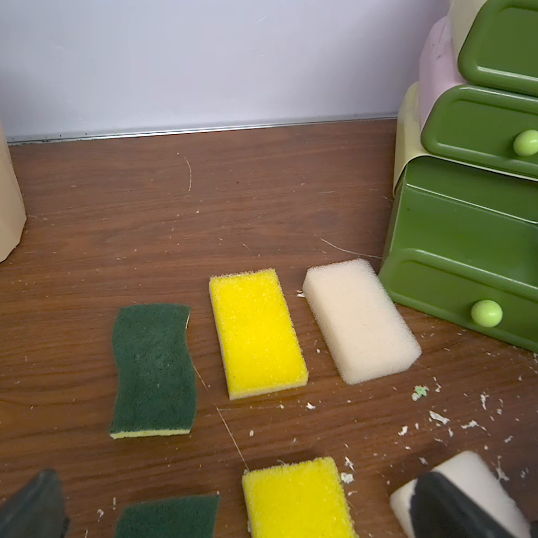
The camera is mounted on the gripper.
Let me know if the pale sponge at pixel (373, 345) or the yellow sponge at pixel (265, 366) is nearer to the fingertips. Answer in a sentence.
Considering the pale sponge at pixel (373, 345) and the yellow sponge at pixel (265, 366), the one nearest the gripper tips turns out to be the yellow sponge.
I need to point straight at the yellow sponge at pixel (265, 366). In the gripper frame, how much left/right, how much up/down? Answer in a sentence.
The alignment correction needed for the yellow sponge at pixel (265, 366) in gripper coordinates is 0.027 m to the right and 0.125 m down.
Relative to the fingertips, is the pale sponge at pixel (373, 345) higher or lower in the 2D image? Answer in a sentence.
In the 2D image, the pale sponge at pixel (373, 345) appears higher than the fingertips.
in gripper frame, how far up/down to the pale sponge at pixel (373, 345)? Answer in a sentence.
In gripper coordinates, the vertical correction needed to align with the pale sponge at pixel (373, 345) is 0.119 m down.
